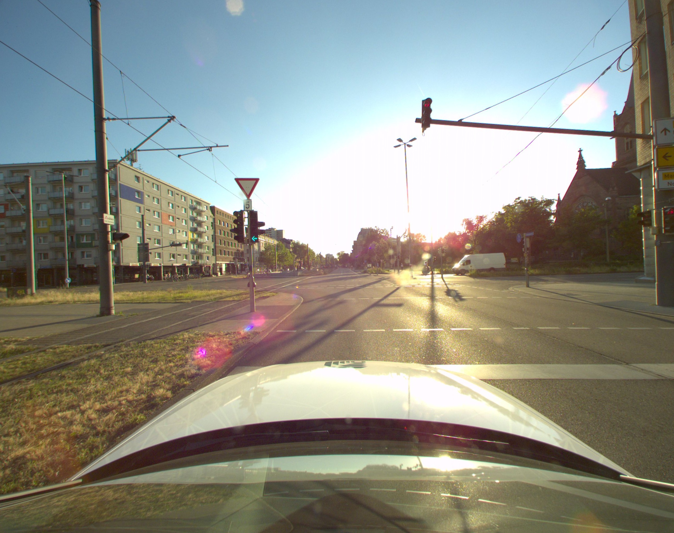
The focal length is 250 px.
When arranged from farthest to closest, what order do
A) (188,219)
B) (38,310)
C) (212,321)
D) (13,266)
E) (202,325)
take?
(188,219) → (13,266) → (38,310) → (212,321) → (202,325)

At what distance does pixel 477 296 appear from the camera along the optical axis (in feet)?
39.6

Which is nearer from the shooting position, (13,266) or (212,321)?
(212,321)

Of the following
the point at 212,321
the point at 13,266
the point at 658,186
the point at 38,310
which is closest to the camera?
the point at 212,321

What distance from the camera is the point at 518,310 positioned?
321 inches

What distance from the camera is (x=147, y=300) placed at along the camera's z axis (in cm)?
1233

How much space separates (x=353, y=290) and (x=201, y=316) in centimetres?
924

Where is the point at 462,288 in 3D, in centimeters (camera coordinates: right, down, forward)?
(767, 147, 1598)

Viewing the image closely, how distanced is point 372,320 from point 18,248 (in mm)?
65932

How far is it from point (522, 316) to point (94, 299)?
1871 cm

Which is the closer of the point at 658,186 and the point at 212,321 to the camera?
the point at 212,321

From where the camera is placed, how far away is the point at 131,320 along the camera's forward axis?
8.16 m

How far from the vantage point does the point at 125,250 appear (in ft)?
145

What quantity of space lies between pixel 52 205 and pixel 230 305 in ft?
186

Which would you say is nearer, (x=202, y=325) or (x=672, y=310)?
(x=202, y=325)

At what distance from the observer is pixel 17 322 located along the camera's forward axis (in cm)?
805

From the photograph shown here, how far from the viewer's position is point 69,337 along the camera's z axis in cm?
624

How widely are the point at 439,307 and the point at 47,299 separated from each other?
2003cm

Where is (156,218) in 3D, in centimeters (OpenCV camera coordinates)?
(-3819, -956, 5213)

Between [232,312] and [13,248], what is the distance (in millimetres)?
61859

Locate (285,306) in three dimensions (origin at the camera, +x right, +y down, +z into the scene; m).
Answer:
(-2.19, 1.59, 9.81)

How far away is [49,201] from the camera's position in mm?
43319

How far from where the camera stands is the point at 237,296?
14.1 meters
